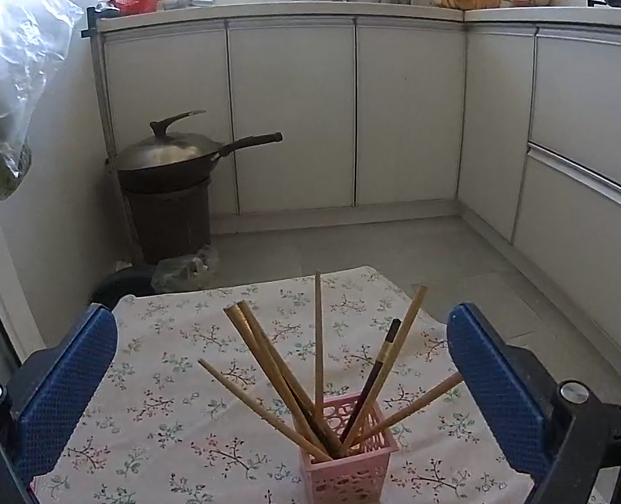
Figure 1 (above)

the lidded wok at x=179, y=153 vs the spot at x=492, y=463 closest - The spot at x=492, y=463.
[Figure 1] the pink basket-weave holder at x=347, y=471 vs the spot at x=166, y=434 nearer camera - The pink basket-weave holder at x=347, y=471.
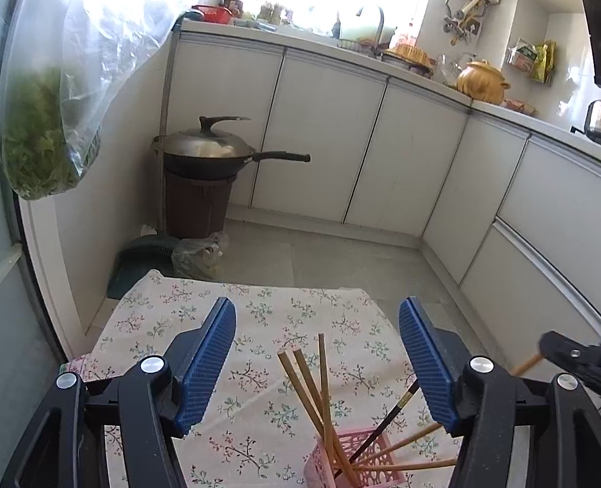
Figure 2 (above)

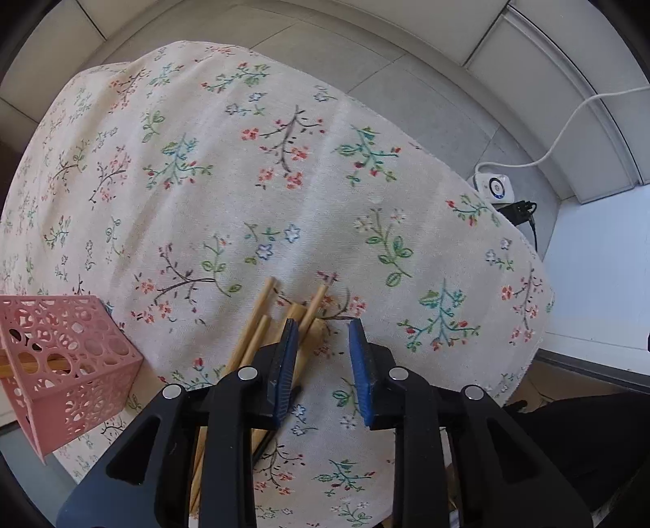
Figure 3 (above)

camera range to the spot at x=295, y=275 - 135 mm.
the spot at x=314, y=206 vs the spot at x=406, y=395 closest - The spot at x=406, y=395.
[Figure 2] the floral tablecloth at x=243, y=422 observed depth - 361 mm.
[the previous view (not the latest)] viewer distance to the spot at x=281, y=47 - 948 mm.
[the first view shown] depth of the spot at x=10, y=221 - 593 mm.
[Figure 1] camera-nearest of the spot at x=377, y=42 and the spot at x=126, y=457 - The spot at x=126, y=457.
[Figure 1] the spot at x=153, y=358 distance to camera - 521 mm.
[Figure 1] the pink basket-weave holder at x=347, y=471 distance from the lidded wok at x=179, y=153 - 873 mm.
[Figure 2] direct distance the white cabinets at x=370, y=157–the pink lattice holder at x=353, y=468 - 1118 mm.
